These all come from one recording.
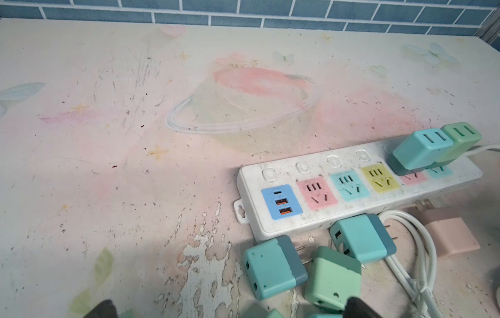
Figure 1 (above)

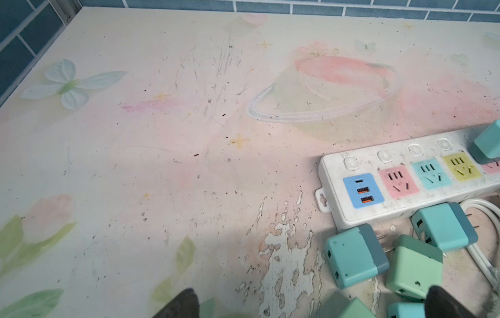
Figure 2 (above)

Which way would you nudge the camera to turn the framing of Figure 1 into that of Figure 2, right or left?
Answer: left
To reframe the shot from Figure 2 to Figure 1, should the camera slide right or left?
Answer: right
